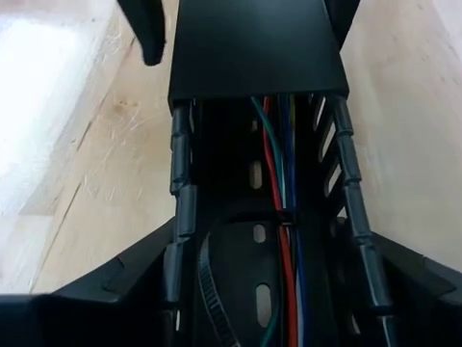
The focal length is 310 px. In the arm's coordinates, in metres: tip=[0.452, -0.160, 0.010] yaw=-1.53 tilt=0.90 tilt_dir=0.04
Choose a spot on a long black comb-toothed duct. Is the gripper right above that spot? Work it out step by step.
Long black comb-toothed duct: pixel (181, 183)
Where the gripper would land: (260, 233)
Offset right in the picture ≈ -0.023 m
Offset up in the picture ≈ 0.000 m
Picture right, in the arm's axes = (cos(yaw), sin(yaw)) = (cos(-1.53), sin(-1.53)) = (0.041, -0.999)
Picture up, in the arm's axes = (-sin(yaw), cos(yaw)) = (0.999, 0.041)
Move = offset right × picture right + offset up × picture up = -0.023 × (0.041, -0.999) + 0.000 × (0.999, 0.041) = (-0.001, 0.023) m
Target = tip + move = (0.452, -0.160) + (-0.001, 0.023) = (0.451, -0.137) m
Length of the move = √((-0.001)² + 0.023²) = 0.023 m
Lined up (within 0.02 m)? 0.023 ≥ 0.02, so no
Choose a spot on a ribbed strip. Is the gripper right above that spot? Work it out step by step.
Ribbed strip: pixel (208, 288)
Where the gripper would land: (260, 233)
Offset right in the picture ≈ -0.018 m
Offset up in the picture ≈ -0.019 m
Picture right, in the arm's axes = (cos(yaw), sin(yaw)) = (cos(-1.53), sin(-1.53)) = (0.041, -0.999)
Picture up, in the arm's axes = (-sin(yaw), cos(yaw)) = (0.999, 0.041)
Move = offset right × picture right + offset up × picture up = -0.018 × (0.041, -0.999) + (-0.019) × (0.999, 0.041) = (-0.020, 0.017) m
Target = tip + move = (0.452, -0.160) + (-0.020, 0.017) = (0.432, -0.143) m
Length of the move = √((-0.020)² + 0.017²) = 0.026 m
Lined up (within 0.02 m)? 0.026 ≥ 0.02, so no
